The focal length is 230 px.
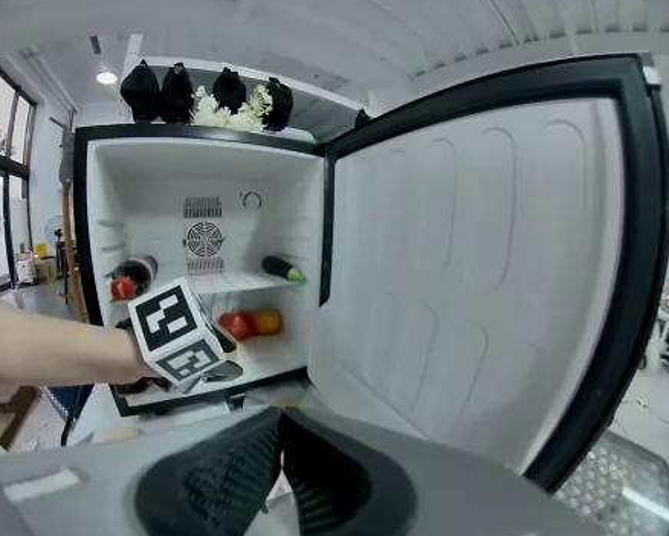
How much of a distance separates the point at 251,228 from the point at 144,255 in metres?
0.260

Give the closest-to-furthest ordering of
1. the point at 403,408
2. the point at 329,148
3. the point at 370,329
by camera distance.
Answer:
the point at 403,408
the point at 370,329
the point at 329,148

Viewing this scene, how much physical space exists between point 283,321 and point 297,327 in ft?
0.220

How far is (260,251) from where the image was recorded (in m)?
0.571

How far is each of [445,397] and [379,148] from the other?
0.313m

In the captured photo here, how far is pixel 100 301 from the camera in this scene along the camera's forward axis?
0.215m

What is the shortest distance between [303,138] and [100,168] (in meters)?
1.206

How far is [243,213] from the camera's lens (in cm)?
53.2

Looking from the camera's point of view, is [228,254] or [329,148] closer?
[329,148]

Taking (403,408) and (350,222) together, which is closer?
(403,408)

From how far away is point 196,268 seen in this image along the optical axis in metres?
0.474

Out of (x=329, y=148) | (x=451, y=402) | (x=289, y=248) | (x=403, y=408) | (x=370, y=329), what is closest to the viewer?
(x=451, y=402)

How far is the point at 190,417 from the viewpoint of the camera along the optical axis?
311 millimetres

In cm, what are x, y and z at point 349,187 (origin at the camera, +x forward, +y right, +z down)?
(35.0, 2.4, -12.3)

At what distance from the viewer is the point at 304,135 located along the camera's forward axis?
125.4 centimetres

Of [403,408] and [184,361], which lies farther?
[403,408]

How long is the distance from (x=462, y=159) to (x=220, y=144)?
0.313 metres

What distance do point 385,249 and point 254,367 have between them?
0.346m

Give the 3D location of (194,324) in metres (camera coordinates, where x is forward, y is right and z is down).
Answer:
(0.177, -0.124, 0.050)

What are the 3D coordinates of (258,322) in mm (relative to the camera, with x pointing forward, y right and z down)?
(544, -188, 138)

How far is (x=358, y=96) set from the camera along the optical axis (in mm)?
2443

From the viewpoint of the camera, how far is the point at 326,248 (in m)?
0.407

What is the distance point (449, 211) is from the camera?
23.2 cm
